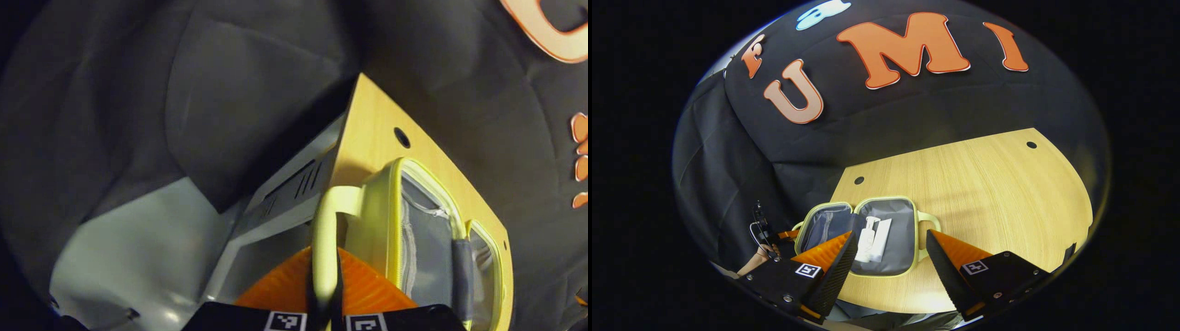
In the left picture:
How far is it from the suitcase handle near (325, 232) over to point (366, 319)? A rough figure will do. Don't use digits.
Seven centimetres.

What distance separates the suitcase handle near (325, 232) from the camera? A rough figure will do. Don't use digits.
Thirteen centimetres.

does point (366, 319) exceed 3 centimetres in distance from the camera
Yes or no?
Yes.

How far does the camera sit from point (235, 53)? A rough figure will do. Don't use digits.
Forty centimetres.

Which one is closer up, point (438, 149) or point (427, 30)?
Point (427, 30).

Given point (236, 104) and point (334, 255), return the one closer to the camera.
Point (334, 255).

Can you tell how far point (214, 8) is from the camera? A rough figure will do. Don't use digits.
Twenty-nine centimetres.

